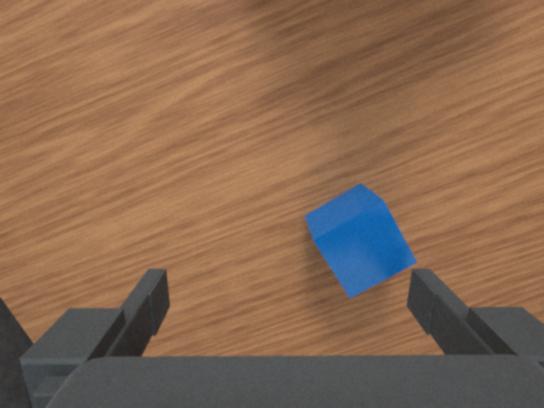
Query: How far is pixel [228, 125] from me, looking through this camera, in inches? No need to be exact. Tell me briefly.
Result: The depth of pixel [228, 125] is 7 in.
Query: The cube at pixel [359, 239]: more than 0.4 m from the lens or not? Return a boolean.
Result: False
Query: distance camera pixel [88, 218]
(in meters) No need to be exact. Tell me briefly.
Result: The depth of pixel [88, 218] is 0.18 m.
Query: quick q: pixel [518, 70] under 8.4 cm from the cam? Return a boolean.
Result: False
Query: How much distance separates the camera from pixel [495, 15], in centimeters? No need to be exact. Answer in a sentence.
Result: Relative to the camera, pixel [495, 15] sits at a depth of 16 cm.
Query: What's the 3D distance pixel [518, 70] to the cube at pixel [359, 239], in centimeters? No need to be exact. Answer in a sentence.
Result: The distance of pixel [518, 70] from the cube at pixel [359, 239] is about 12 cm.
